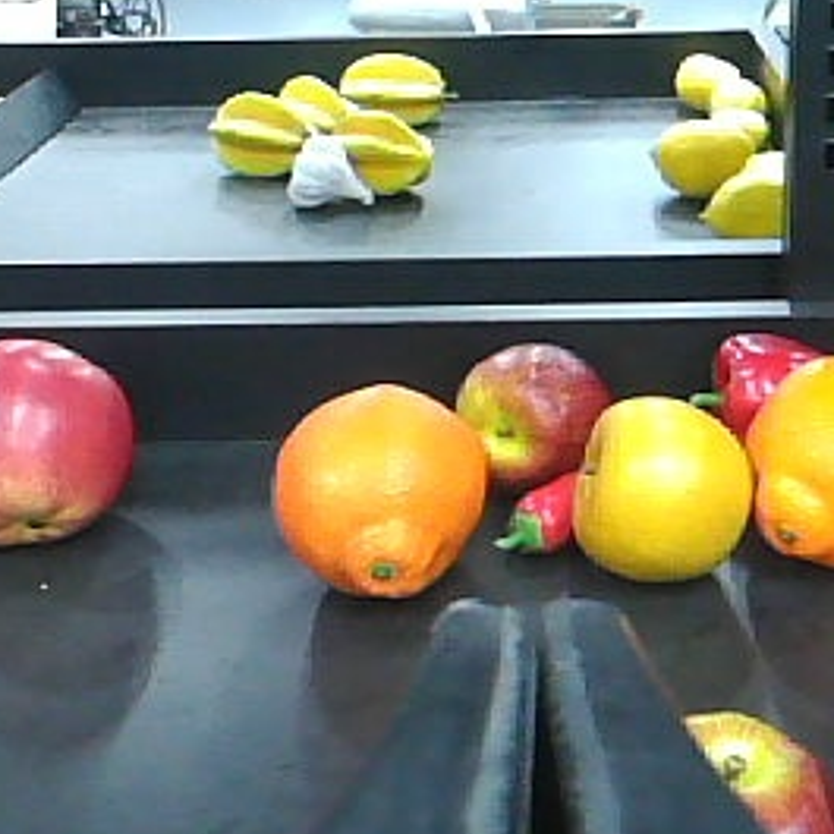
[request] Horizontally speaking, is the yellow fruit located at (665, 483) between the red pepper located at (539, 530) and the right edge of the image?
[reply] Yes.
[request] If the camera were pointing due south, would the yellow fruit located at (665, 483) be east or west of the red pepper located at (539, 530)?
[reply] West.
